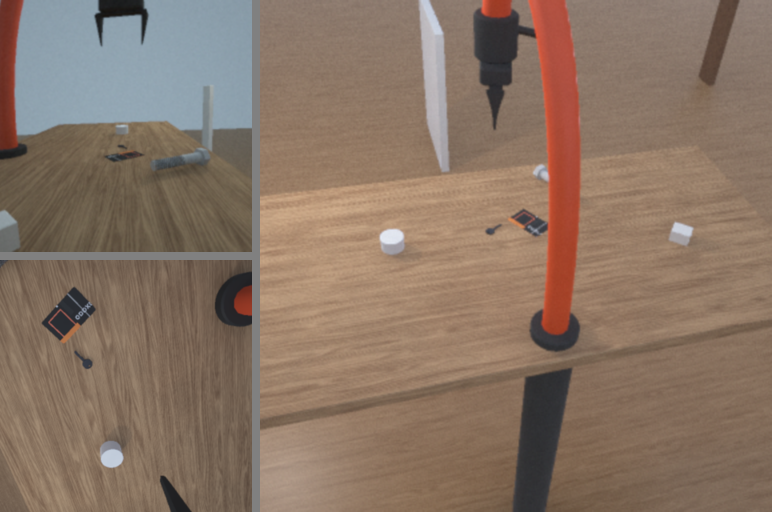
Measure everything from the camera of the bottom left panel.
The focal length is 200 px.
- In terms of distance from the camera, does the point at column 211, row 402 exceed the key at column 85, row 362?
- Yes.
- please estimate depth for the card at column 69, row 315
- Approximately 34.0 cm.
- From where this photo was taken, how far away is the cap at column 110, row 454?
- I'd estimate 43.8 cm.
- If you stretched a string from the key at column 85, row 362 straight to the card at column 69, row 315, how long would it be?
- It comes to 9.0 cm.
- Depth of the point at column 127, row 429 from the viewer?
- 45.7 cm.
